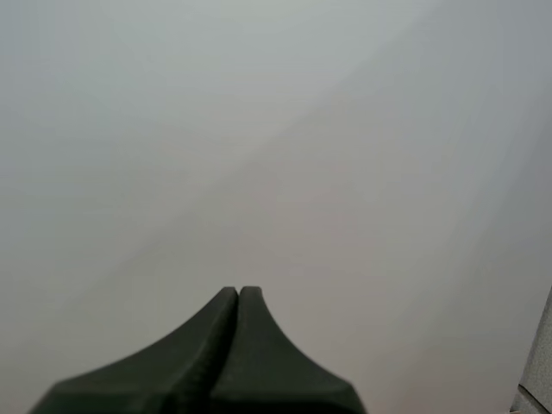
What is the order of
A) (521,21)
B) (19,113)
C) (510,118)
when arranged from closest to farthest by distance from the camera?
(19,113) → (521,21) → (510,118)

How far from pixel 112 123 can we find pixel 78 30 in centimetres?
6.0

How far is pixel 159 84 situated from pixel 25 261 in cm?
18.2

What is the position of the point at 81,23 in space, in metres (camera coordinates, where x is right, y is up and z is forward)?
(-0.126, 0.120, 0.212)

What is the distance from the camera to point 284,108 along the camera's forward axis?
0.255 meters

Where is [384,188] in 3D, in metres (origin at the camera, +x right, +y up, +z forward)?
(0.094, 0.019, 0.297)

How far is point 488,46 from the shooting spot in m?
0.262

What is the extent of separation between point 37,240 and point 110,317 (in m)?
0.093

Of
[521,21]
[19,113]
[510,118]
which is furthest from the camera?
[510,118]

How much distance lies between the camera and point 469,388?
431mm

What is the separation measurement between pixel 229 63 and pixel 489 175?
0.830ft

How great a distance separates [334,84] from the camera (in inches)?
10.00

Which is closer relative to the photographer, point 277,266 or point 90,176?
point 90,176

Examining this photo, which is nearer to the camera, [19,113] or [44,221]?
[19,113]

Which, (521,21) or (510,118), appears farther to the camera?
(510,118)

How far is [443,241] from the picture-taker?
0.331m

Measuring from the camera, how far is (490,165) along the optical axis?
0.305 meters

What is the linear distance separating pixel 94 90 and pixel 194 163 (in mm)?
84

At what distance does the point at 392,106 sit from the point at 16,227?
31.1 centimetres

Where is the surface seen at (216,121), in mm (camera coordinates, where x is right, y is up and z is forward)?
(-47, 67, 250)

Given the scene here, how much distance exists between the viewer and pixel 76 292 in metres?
0.288

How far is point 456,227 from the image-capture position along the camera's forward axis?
327mm

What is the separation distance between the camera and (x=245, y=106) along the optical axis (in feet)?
0.820
